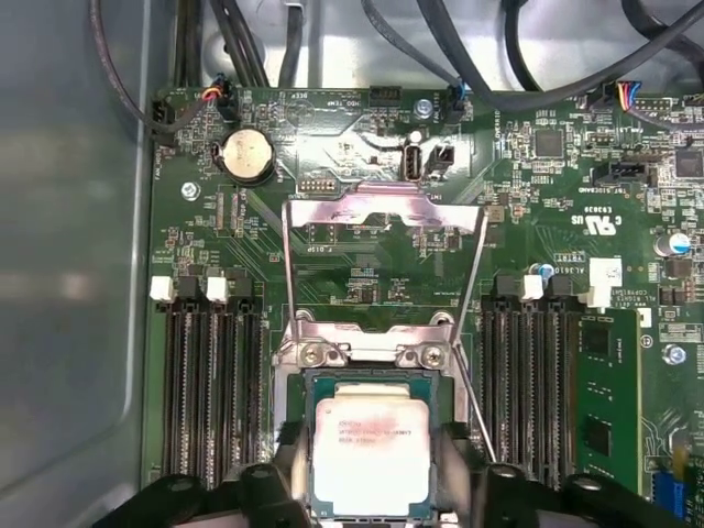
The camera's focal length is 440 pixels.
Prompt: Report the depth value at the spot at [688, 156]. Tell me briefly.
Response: Estimated at 0.177 meters.

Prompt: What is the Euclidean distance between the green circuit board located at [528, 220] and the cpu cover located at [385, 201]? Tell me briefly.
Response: About 0.080 meters apart.

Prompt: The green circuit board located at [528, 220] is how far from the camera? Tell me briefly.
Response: It's roughly 0.176 meters from the lens.

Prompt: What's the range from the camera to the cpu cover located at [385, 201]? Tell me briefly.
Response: The depth is 0.126 meters.

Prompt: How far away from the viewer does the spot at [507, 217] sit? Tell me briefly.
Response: Around 0.176 meters.

